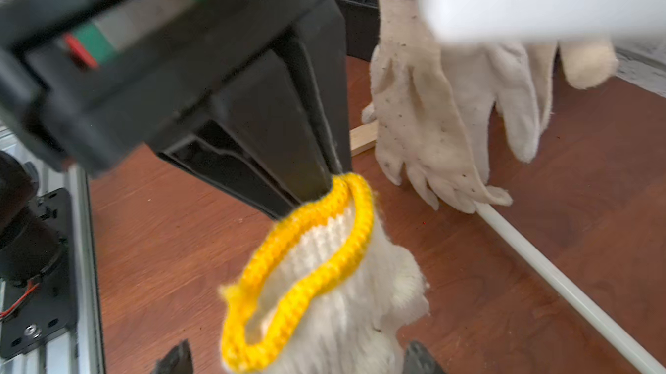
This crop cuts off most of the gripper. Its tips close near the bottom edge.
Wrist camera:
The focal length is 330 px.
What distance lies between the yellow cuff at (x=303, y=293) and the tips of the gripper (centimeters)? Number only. 2.2
